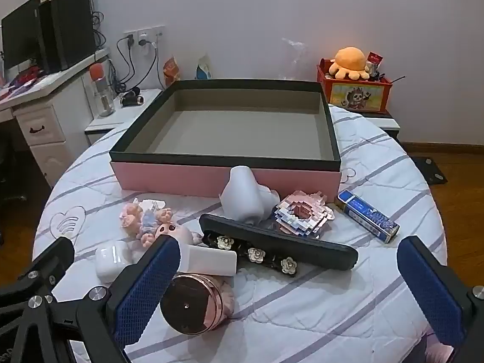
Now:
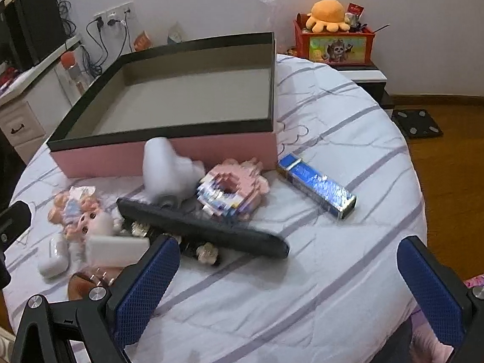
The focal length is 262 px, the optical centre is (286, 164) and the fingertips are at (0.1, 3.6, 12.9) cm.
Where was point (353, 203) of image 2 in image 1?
[396, 231]
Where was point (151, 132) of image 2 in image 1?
[226, 160]
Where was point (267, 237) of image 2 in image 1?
[347, 249]
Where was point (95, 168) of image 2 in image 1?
[157, 184]
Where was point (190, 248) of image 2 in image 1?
[275, 261]
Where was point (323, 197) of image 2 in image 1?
[375, 225]
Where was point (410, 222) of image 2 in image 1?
[436, 247]
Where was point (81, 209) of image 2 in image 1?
[159, 221]
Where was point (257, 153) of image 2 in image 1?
[321, 187]
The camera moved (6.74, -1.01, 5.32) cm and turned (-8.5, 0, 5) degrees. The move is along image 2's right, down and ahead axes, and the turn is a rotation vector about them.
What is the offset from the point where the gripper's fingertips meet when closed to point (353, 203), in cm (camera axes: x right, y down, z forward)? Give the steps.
Same point in image 1: (396, 231)
Lens distortion: too large to triangulate
Depth ≈ 21.1 cm
Right of the camera = (x - centre x) * depth / focal length = (353 - 286) * 21.1 / 262 = 5.4 cm
Down from the camera = (y - centre y) * depth / focal length = (203 - 164) * 21.1 / 262 = 3.1 cm
From the fingertips = (right, down, depth) - fingertips = (5.4, 3.1, 21.1) - (0.1, 3.6, 12.9) = (5.3, -0.5, 8.2) cm
Would closing now pinch that exact spot? no
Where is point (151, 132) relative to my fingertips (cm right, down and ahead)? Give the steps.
Same point in image 1: (226, 160)
Lens distortion: too large to triangulate
Depth ≈ 21.7 cm
Right of the camera ≈ -12.5 cm
Down from the camera ≈ -2.9 cm
From the fingertips = (right, down, depth) - fingertips = (-12.5, -2.9, 21.7) - (0.1, 3.6, 12.9) = (-12.6, -6.5, 8.8) cm
Would closing now pinch that exact spot? no
